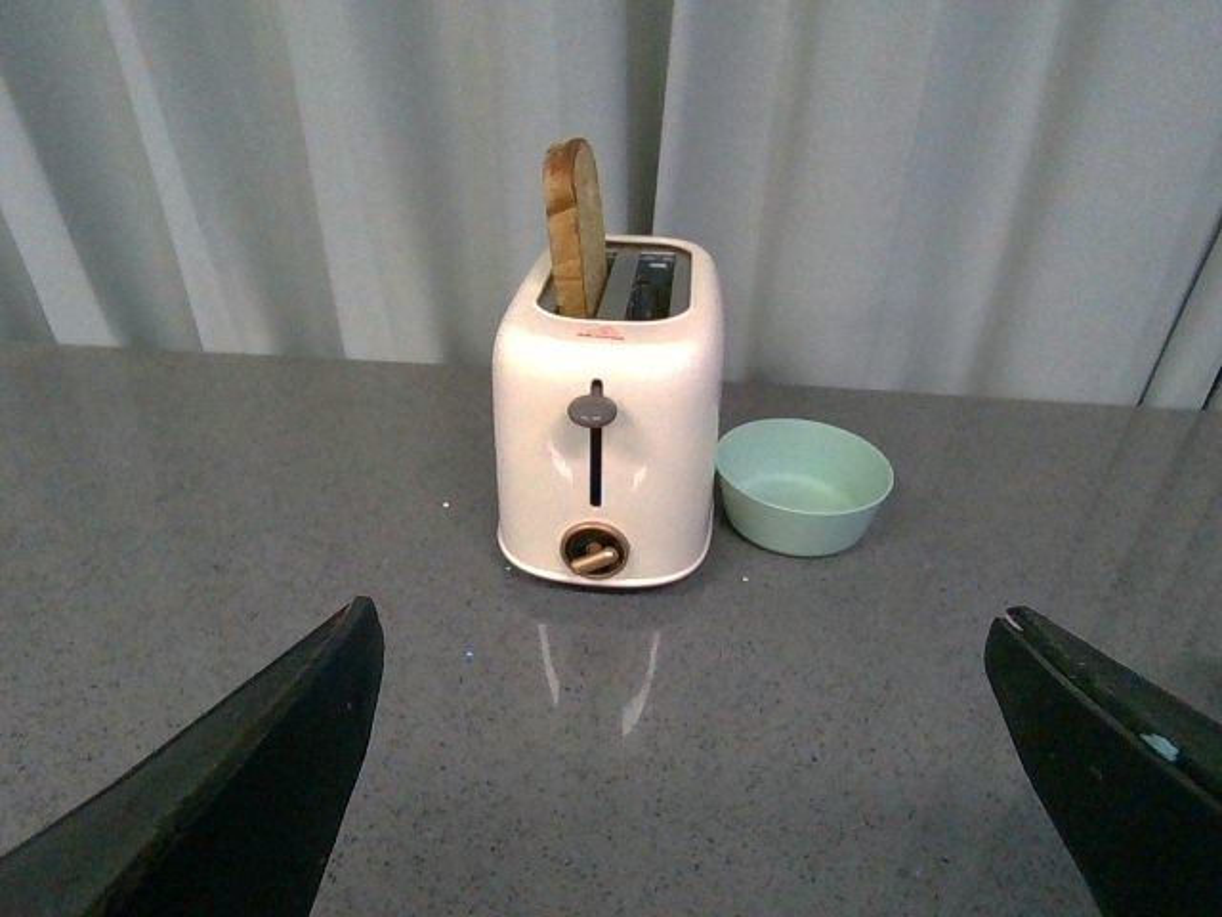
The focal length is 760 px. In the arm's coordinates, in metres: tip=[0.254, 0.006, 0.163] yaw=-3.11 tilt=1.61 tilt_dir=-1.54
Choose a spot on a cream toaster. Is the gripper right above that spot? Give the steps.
Cream toaster: at (604, 400)
Going straight down, the gripper lands: below the image
Offset right in the image ≈ -0.007 m
Offset up in the image ≈ 0.265 m
Image right, in the arm's axes = (cos(yaw), sin(yaw)) = (cos(-3.11), sin(-3.11)) = (-1.000, -0.032)
Image up, in the arm's axes = (-sin(yaw), cos(yaw)) = (0.032, -1.000)
Move = offset right × image right + offset up × image up = -0.007 × (-1.000, -0.032) + 0.265 × (0.032, -1.000) = (0.015, -0.265) m
Goal = tip + move = (0.254, 0.006) + (0.015, -0.265) = (0.269, -0.259) m
Length of the move = √(0.015² + (-0.265)²) = 0.265 m
Lined up (within 0.02 m)? 0.265 ≥ 0.02, so no
